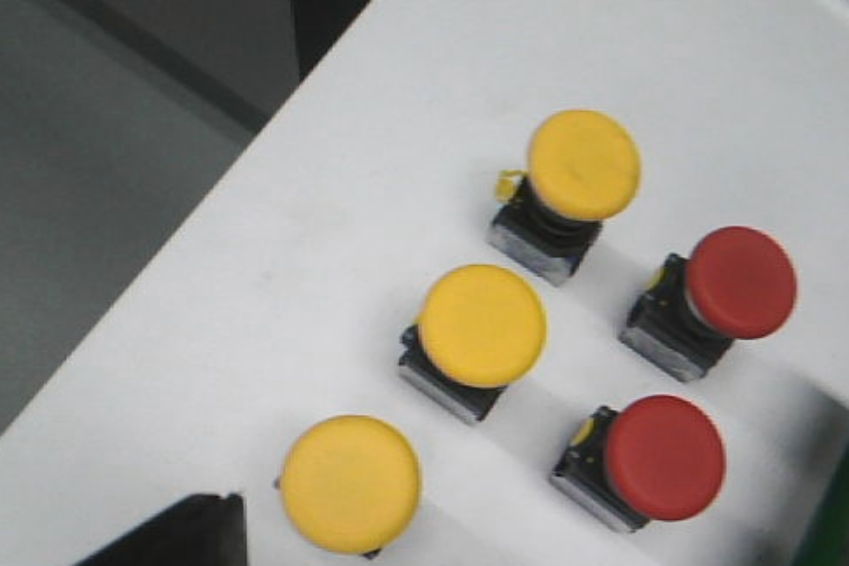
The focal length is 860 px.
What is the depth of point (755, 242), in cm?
28.2
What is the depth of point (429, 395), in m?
0.317
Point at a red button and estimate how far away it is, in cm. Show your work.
Position in the image: (666, 459)
Opposite edges: (664, 396), (664, 519)
Apparent span = 519 - 396 = 123 px
Real span: about 3.7 cm
Depth = focal length * real span / apparent span = 860 * 3.7 / 123 = 25.9 cm
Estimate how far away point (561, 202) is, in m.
0.271
